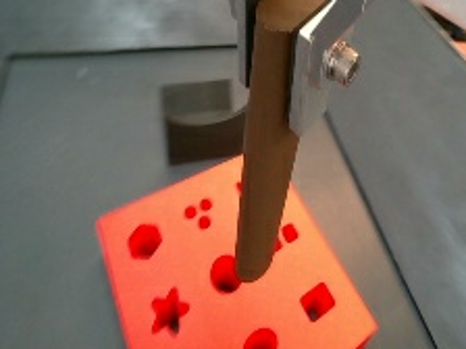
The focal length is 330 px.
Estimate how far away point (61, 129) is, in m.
0.494
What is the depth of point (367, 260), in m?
0.444
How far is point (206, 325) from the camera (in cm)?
31.9
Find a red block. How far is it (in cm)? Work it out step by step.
Position in the image: (202, 341)
Edges: (127, 344), (333, 256)
Size in pixels = sqrt((333 - 127)**2 + (344 - 256)**2) = 224 px
Physical size ~ 22.8 cm
Depth = focal length * physical size / size in pixels = 330 * 22.8 / 224 = 33.6 cm
